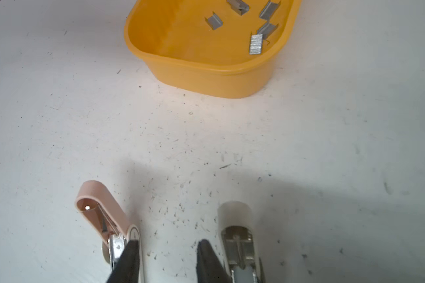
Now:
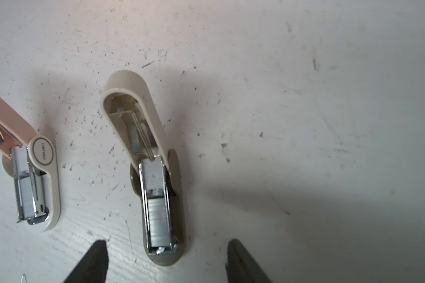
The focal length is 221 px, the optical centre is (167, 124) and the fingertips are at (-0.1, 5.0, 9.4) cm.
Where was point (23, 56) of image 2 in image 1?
[111, 144]
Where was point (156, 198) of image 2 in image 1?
out of view
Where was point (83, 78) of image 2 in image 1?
[165, 171]
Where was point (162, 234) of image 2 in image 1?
out of view
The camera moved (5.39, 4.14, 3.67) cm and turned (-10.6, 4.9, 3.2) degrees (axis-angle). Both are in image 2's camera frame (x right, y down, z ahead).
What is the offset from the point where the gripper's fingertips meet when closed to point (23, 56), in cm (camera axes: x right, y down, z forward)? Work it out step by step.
Same point in image 1: (111, 144)
Lens distortion: small
Without the rotation = (111, 144) rotated by (10.6, -4.9, -3.2) degrees = (91, 107)
Disparity in x = 91 − 23 = 68 px
Pixels from centre = 91 − 167 = -76 px
Depth = (focal length × move right − pixels from centre × move ahead) ÷ disparity = (221 × 5.39 − (-76) × 3.67) ÷ 68 = (1191.19 − (-278.92)) ÷ 68 = 1470.11 ÷ 68 = 21.6 cm
Right of the camera ≈ -14.1 cm
Down from the camera ≈ -6.3 cm
From the fingertips = (right, down, depth) − fingertips = (-14.1, -6.3, 21.6) − (-0.1, 5.0, 9.4) = (-14.0, -11.3, 12.2) cm
If I closed now, would that point be between the fingertips? no
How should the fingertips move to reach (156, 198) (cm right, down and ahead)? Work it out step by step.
Same point in image 1: out of view, so can't triangulate
Estimated depth ≈ 13.7 cm
Right of the camera ≈ -0.7 cm
Down from the camera ≈ 4.3 cm
From the fingertips = (right, down, depth) − fingertips = (-0.7, 4.3, 13.7) − (-0.1, 5.0, 9.4) = (-0.6, -0.7, 4.3) cm
If I closed now, would that point be between the fingertips? no
